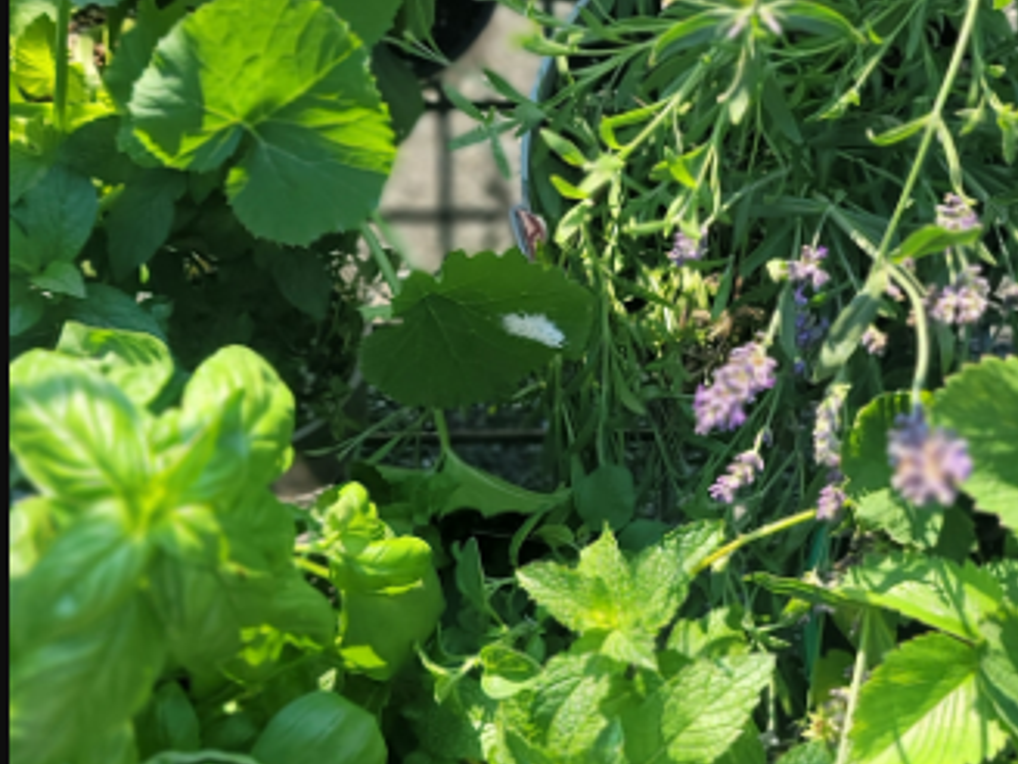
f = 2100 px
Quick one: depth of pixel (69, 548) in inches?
18.0 inches.
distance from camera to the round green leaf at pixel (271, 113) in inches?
22.9 inches.
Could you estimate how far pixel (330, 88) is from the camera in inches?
22.6 inches.
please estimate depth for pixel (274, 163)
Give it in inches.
23.0 inches.
